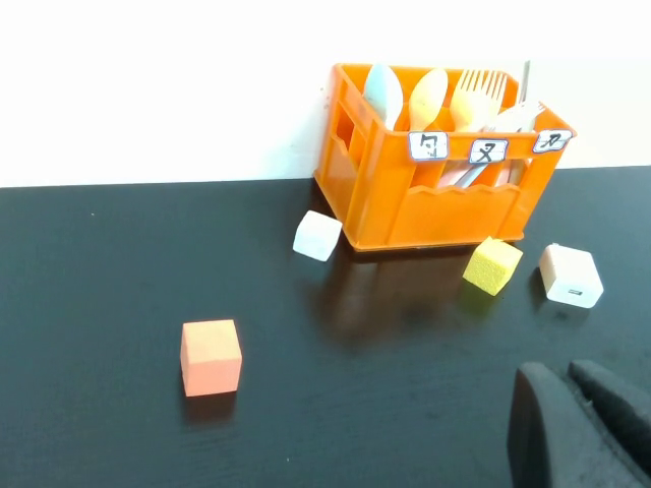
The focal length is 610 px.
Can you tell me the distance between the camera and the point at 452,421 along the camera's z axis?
467mm

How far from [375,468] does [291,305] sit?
0.161 m

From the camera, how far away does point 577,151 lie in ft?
2.673

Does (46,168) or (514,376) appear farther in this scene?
(46,168)

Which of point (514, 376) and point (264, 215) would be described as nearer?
point (514, 376)

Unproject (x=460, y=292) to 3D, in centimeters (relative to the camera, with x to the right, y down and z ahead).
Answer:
(13.4, 3.8, 59.1)

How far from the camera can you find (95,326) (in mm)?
470

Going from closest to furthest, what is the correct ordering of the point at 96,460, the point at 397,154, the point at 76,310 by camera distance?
the point at 96,460 < the point at 76,310 < the point at 397,154

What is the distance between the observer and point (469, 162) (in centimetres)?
55.2

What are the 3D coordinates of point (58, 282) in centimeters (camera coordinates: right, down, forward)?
(-21.2, 2.4, 49.9)

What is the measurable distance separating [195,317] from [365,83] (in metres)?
0.277

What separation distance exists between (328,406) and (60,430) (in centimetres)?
18.2

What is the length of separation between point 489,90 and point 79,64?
39.9cm

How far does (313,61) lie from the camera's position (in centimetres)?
60.6

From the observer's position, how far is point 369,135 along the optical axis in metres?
0.542

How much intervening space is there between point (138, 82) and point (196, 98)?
0.055 m

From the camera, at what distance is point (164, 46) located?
549 mm

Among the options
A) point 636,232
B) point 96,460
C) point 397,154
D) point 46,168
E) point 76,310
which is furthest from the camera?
point 636,232

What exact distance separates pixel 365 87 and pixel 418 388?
11.37 inches

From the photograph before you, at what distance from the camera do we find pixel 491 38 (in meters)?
0.660

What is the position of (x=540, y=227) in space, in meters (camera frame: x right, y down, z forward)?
(0.254, -0.030, 0.714)

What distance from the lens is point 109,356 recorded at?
1.479 feet

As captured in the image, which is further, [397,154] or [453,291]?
[453,291]
